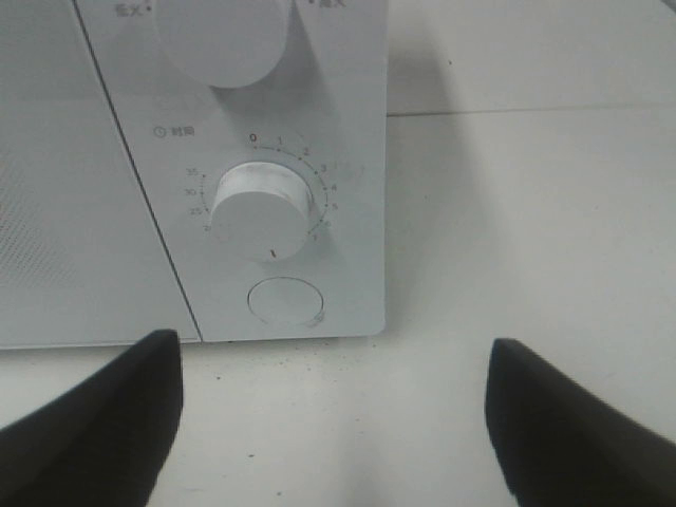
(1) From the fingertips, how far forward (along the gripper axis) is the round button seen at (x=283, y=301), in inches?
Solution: approximately 4.6 inches
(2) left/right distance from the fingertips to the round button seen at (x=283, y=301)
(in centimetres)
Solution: 2.3 centimetres left
